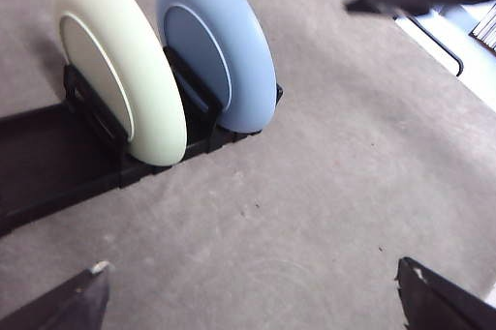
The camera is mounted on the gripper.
<question>how much do we translate the arm in the plane at right angles to the fingers to target the plate at (206, 21)
Give it in centimeters. Leave out the unit. Count right and down as positive.</question>
<answer>(-4.6, -5.5)</answer>
